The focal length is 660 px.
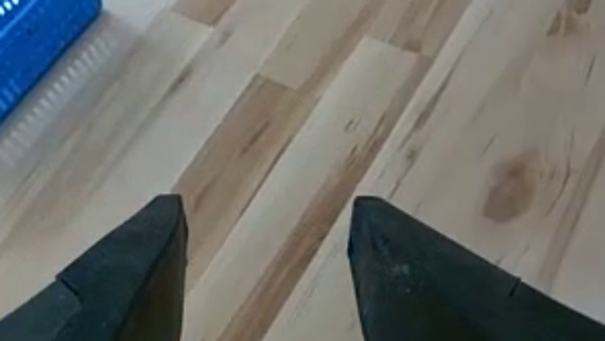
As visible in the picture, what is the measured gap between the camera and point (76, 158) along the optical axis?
1.255ft

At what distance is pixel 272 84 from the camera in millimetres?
384

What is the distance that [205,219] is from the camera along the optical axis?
350mm

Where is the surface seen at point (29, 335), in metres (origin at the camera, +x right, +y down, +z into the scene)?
(-0.026, 0.016, 0.061)

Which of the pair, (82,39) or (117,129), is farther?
(82,39)

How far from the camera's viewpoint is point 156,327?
76 millimetres

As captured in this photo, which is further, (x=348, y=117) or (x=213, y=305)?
(x=348, y=117)

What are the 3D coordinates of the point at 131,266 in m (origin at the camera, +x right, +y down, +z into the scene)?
(-0.020, 0.011, 0.076)

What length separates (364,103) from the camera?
36.8cm

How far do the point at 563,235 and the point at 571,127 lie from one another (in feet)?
0.188

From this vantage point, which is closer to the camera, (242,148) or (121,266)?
(121,266)

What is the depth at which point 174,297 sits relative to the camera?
8.9 centimetres

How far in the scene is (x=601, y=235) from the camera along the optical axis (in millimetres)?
316

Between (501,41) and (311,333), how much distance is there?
0.615 feet

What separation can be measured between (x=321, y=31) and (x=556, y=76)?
0.425 ft

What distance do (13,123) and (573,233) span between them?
0.322 m

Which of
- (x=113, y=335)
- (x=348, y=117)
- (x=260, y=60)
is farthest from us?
(x=260, y=60)

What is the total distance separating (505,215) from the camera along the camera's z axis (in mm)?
326

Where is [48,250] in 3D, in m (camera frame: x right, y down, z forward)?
(-0.142, 0.044, 0.357)

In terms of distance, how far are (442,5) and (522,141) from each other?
9.8 centimetres

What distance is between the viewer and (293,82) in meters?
0.382

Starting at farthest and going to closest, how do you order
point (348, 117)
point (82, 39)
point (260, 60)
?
point (82, 39) > point (260, 60) > point (348, 117)

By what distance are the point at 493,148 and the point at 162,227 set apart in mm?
280
